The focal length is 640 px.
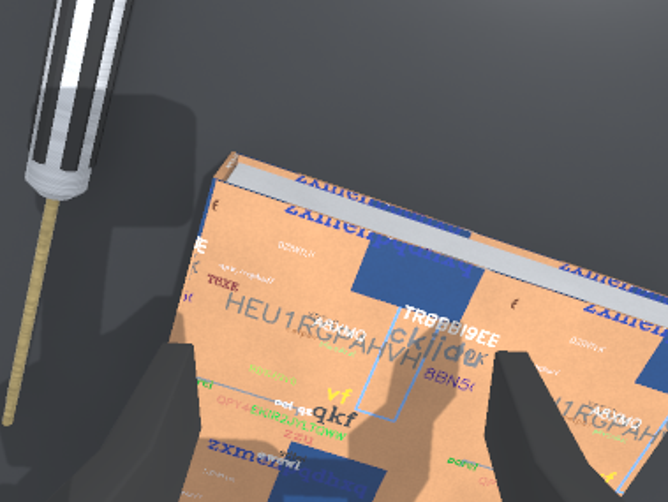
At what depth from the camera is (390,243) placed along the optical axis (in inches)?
5.75

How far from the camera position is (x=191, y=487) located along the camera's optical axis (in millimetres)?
181

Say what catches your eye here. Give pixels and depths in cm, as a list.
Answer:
- screwdriver [76, 81]: 14.2 cm
- book [393, 374]: 16.1 cm

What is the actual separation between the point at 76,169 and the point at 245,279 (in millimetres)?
49

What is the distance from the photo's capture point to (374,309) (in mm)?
153

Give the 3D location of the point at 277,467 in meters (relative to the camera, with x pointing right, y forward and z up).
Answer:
(-0.015, 0.176, -0.059)

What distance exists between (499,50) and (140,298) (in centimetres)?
11.7

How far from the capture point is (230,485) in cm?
18.0

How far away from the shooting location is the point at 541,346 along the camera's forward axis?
0.155 meters

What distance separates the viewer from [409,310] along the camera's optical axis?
153 mm

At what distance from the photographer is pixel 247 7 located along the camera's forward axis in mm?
147

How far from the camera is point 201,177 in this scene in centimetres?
16.5

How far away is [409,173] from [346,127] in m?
0.020

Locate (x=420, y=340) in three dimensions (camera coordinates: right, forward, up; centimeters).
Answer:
(2.1, 15.6, -2.2)
